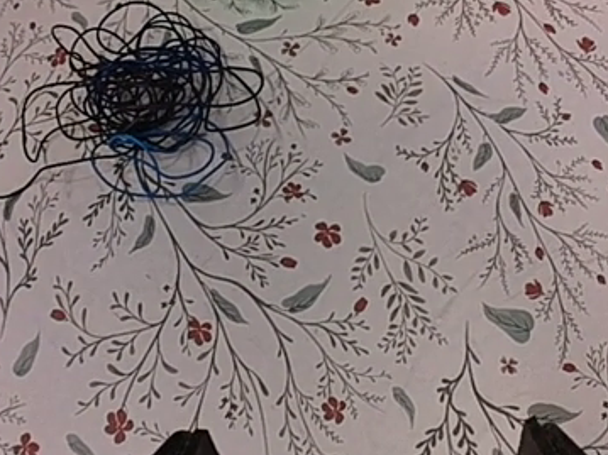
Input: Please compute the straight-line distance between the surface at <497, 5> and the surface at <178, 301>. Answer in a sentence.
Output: It's about 0.324 m.
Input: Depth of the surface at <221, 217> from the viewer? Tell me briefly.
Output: Estimated at 0.356 m.
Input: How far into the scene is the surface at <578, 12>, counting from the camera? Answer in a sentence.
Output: The camera is 0.410 m from the surface at <578, 12>.
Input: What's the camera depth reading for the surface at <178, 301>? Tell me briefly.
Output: Depth: 0.337 m.
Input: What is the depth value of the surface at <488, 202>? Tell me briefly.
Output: Around 0.352 m.
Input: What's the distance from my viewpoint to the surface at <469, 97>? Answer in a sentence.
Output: It's 0.382 m away.
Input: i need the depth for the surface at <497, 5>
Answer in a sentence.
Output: The surface at <497, 5> sits about 0.414 m away.
